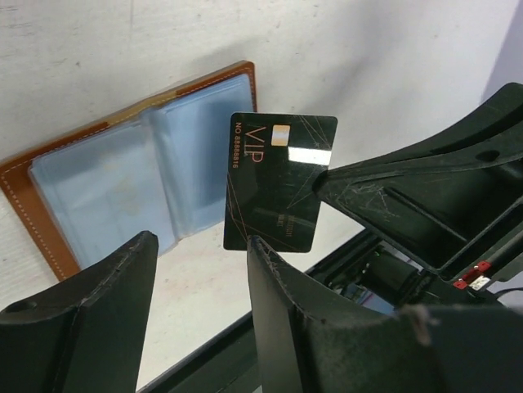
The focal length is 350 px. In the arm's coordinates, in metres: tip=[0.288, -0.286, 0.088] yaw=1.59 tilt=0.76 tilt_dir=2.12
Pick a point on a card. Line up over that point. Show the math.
Card: at (279, 143)
Going straight down, the gripper lands at: (125, 182)
Error right in the image ≈ 0.066 m
Error up in the image ≈ 0.022 m
Image right, in the arm's axes = (cos(yaw), sin(yaw)) = (cos(1.59), sin(1.59)) = (-0.019, 1.000)
Image up, in the arm's axes = (-sin(yaw), cos(yaw)) = (-1.000, -0.019)
Move = error right × image right + error up × image up = 0.066 × (-0.019, 1.000) + 0.022 × (-1.000, -0.019) = (-0.023, 0.066) m
Target = tip + move = (0.288, -0.286) + (-0.023, 0.066) = (0.265, -0.220) m
Distance to move = √((-0.023)² + 0.066²) = 0.070 m
Lined up already (within 0.02 m)? 0.070 ≥ 0.02, so no
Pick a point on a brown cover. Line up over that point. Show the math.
Brown cover: at (13, 176)
Going straight down, the gripper lands at: (125, 182)
Error right in the image ≈ -0.052 m
Error up in the image ≈ 0.017 m
Image right, in the arm's axes = (cos(yaw), sin(yaw)) = (cos(1.59), sin(1.59)) = (-0.019, 1.000)
Image up, in the arm's axes = (-sin(yaw), cos(yaw)) = (-1.000, -0.019)
Move = error right × image right + error up × image up = -0.052 × (-0.019, 1.000) + 0.017 × (-1.000, -0.019) = (-0.016, -0.052) m
Target = tip + move = (0.288, -0.286) + (-0.016, -0.052) = (0.272, -0.338) m
Distance to move = √((-0.016)² + (-0.052)²) = 0.054 m
Lined up already (within 0.02 m)? 0.054 ≥ 0.02, so no
